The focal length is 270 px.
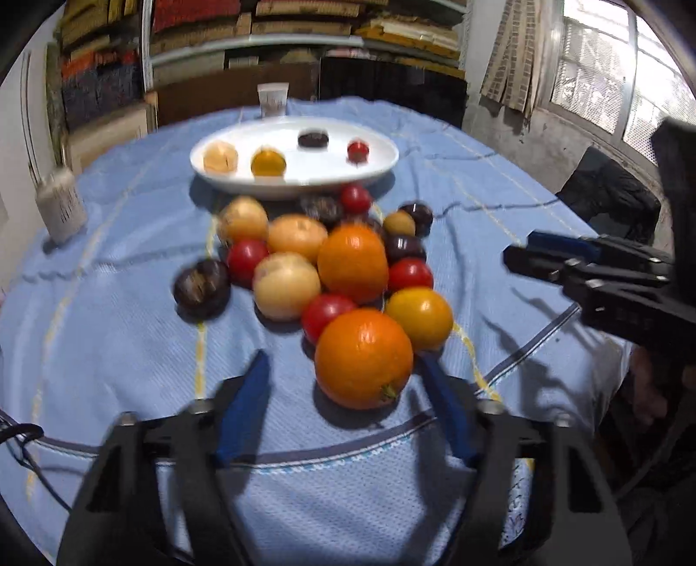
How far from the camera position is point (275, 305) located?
0.144 meters

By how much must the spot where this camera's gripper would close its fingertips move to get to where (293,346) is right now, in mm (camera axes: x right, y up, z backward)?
(-29, 1, -17)

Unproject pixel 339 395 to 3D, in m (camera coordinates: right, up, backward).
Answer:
(-0.002, -0.046, -0.107)

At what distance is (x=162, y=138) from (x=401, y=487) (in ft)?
2.411

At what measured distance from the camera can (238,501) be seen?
81mm

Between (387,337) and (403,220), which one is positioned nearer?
(387,337)

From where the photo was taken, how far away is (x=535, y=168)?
1158 mm

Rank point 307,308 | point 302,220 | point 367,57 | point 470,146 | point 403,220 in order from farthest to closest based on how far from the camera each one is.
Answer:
1. point 367,57
2. point 470,146
3. point 403,220
4. point 302,220
5. point 307,308

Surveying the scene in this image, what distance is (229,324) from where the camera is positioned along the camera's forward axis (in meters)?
0.154

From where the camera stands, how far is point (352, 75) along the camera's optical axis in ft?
3.592

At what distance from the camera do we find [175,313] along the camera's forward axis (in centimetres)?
15.5

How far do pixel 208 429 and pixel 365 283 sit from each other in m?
0.111

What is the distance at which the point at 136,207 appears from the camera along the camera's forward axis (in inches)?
9.60

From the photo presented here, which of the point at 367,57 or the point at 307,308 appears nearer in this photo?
the point at 307,308

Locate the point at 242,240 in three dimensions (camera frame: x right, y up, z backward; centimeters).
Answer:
(-7.1, 3.3, -17.5)

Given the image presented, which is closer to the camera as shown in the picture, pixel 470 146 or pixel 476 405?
pixel 476 405

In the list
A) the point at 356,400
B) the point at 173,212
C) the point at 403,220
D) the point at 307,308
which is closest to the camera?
the point at 356,400

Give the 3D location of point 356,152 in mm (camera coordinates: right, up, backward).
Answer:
(15, 170, -308)

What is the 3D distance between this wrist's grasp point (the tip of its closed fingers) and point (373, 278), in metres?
0.048

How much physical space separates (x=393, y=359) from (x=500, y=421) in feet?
0.170

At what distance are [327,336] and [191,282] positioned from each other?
3.79 inches

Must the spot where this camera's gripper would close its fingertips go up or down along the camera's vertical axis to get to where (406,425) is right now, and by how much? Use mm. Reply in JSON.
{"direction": "down", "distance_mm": 33}

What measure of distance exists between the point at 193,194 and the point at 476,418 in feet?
1.071

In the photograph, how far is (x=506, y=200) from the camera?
31.8cm

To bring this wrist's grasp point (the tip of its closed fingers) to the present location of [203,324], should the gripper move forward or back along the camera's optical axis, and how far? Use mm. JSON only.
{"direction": "forward", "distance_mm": 21}

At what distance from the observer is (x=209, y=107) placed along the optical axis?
3.320 feet

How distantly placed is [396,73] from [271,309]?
161.5 cm
